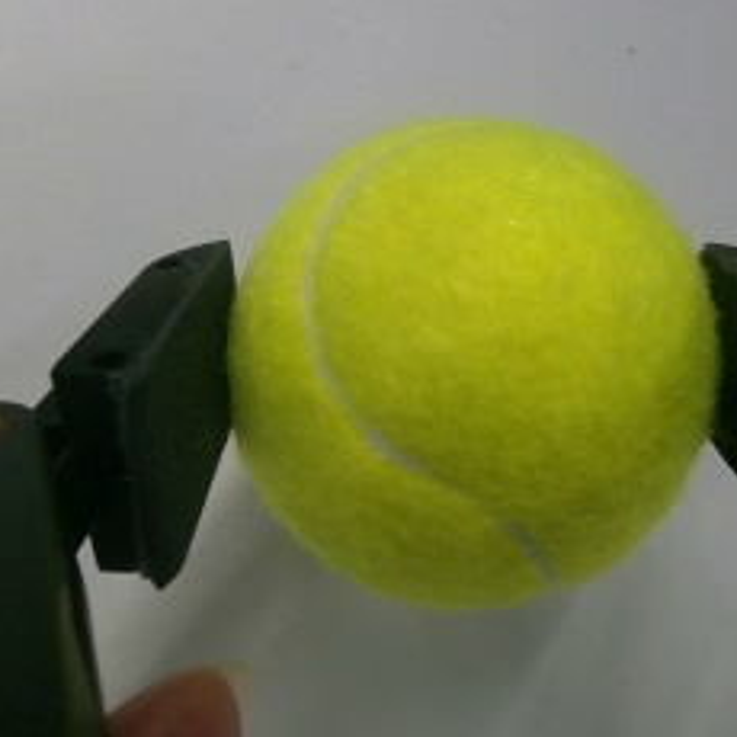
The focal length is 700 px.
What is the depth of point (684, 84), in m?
0.215
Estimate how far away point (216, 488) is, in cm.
13.7
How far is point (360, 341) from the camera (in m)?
0.087
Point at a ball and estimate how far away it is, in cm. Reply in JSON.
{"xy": [472, 360], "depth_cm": 8.4}
